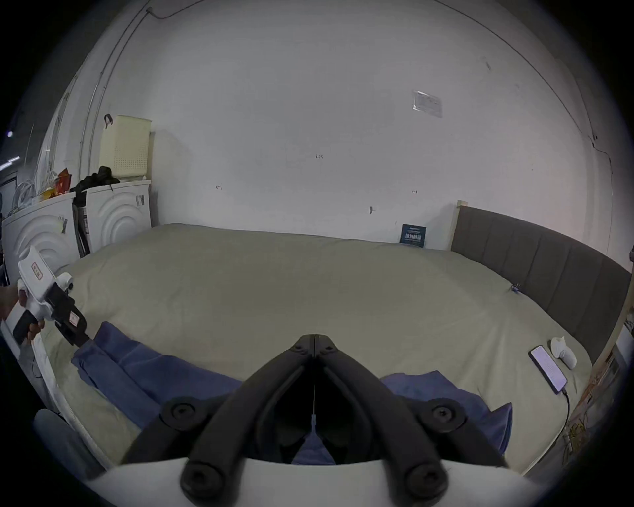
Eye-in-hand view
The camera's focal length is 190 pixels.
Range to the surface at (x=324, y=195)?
About 106.2 cm.
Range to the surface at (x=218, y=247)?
About 73.3 cm.
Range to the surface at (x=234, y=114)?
About 90.8 cm.
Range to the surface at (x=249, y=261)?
About 62.1 cm.
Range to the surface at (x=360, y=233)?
About 112.0 cm.
